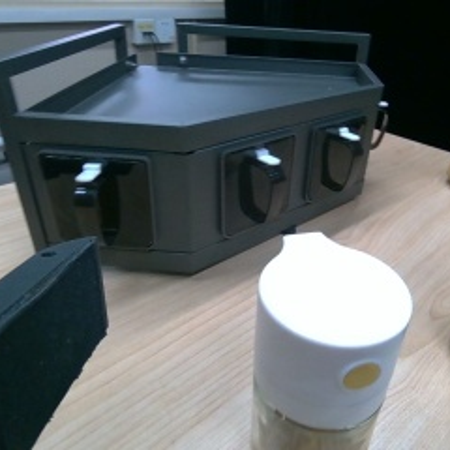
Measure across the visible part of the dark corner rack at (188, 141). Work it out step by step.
True size ~ 39.2 cm
Edge pixels: (17, 186), (382, 84)
Size in pixels = sqrt((382 - 17)**2 + (186 - 84)**2) = 379 px
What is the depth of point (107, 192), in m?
0.350
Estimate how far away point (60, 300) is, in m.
0.077
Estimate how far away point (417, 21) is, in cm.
108.0
